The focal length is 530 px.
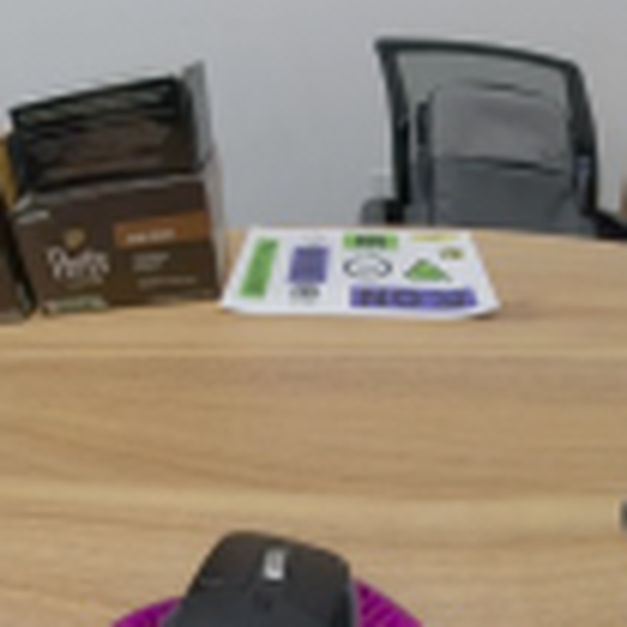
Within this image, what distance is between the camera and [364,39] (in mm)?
1355

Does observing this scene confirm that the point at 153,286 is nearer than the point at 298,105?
Yes

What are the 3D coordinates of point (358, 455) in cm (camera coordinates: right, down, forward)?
(2.4, 7.2, 26.3)

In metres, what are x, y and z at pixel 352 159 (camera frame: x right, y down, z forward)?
(0.123, -0.471, 1.558)

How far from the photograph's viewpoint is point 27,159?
0.331 m

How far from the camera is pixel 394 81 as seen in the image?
2.858 ft

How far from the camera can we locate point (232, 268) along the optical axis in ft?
1.412

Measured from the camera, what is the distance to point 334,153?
1550 mm

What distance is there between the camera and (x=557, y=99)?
2.945ft

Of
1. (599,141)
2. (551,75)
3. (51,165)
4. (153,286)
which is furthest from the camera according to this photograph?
(599,141)

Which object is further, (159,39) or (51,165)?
(159,39)

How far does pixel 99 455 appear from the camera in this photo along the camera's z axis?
0.266 meters

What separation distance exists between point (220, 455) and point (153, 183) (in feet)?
0.613

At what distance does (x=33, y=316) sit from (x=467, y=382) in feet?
1.100

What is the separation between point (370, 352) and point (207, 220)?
5.59 inches

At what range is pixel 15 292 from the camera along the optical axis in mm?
369

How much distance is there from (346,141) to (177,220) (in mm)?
1272

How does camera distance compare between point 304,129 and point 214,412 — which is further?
point 304,129

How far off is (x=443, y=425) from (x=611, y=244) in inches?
13.19

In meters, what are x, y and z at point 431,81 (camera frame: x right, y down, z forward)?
(0.217, -0.429, 0.880)

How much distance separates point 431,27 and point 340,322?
4.311 feet

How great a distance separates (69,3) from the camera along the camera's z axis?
4.134 feet

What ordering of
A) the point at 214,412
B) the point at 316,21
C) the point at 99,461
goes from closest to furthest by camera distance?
the point at 99,461 < the point at 214,412 < the point at 316,21
